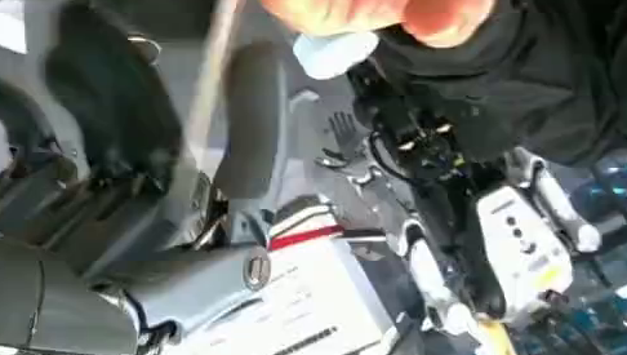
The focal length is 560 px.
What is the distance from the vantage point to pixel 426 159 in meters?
1.958

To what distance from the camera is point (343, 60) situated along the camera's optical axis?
1.449ft

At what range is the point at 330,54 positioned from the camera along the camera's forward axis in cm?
43.3

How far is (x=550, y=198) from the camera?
2000 mm

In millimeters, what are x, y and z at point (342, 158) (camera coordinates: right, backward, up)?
(90, -1941, 68)

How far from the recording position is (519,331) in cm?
190.2

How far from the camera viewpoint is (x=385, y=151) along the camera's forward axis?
1977 millimetres

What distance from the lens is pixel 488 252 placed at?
1.812 m

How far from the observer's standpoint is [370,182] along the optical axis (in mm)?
1954

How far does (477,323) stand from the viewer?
183.0 cm

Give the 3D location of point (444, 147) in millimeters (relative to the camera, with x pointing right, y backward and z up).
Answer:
(425, -1954, 103)
